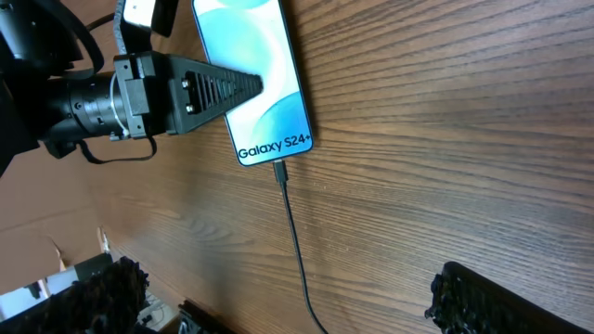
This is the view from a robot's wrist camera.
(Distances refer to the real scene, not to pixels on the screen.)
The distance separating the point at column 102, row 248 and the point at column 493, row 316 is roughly 1.015 metres.
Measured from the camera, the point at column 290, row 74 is 0.270 metres away.
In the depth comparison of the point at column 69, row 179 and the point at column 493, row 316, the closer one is the point at column 493, row 316.
